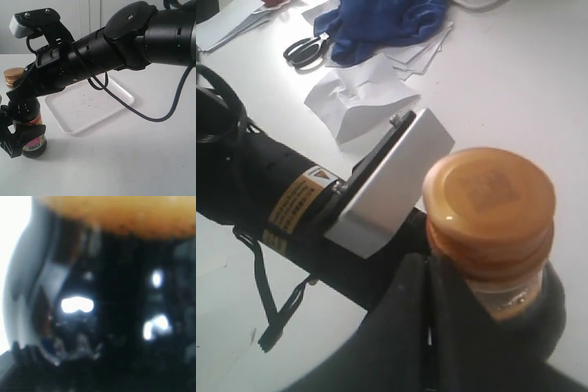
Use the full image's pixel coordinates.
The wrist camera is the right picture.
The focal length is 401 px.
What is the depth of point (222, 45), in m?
0.72
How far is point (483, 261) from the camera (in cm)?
11.9
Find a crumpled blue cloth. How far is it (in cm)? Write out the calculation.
Position in the image: (386, 19)
Edge pixels: (314, 33), (437, 33)
Apparent size = 437 − 314 = 123 px
True size ≈ 20.5 cm
Depth = focal length × true size / apparent size = 401 × 20.5 / 123 = 66.8 cm
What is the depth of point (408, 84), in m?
0.55
